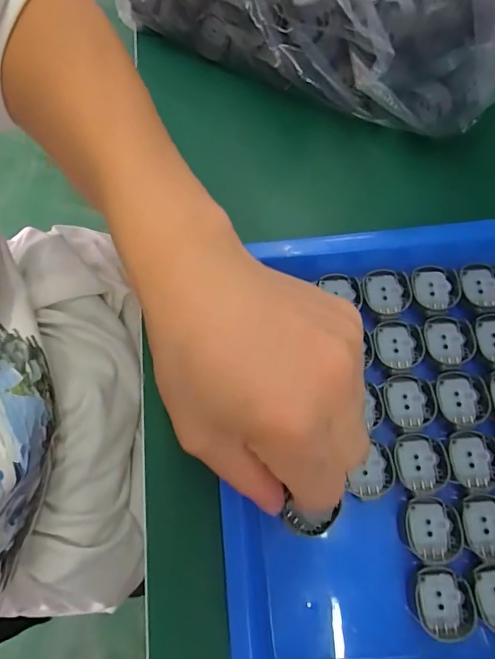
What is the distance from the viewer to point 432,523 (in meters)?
0.205

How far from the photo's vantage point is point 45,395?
275 mm

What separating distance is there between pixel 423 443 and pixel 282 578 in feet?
0.309

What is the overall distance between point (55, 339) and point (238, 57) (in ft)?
0.780

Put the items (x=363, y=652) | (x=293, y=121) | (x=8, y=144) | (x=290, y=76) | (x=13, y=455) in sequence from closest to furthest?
(x=363, y=652) → (x=13, y=455) → (x=290, y=76) → (x=293, y=121) → (x=8, y=144)

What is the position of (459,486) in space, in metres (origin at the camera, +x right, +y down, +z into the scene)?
(0.103, 0.076, 0.207)

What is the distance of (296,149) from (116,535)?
1.046 ft

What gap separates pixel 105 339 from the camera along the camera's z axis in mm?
345

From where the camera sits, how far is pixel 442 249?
0.231 m

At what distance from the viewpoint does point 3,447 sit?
0.792 ft

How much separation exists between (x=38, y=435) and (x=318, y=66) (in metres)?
0.278

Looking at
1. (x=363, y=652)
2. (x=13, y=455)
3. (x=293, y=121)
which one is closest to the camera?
(x=363, y=652)

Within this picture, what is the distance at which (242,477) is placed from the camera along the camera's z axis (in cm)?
17.7

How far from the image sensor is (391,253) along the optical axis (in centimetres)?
23.1

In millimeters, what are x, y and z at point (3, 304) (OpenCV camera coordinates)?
(-163, -17, 286)

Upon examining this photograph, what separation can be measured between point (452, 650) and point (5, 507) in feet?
0.776

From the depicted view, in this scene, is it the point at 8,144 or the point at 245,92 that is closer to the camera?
the point at 245,92

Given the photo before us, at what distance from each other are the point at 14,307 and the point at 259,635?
0.243 m

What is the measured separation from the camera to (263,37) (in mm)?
261

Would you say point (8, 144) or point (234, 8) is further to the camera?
point (8, 144)

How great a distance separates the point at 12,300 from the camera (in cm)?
29.1

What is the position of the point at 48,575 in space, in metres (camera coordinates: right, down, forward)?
(-0.142, 0.176, 0.306)

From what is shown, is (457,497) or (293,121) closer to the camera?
(457,497)
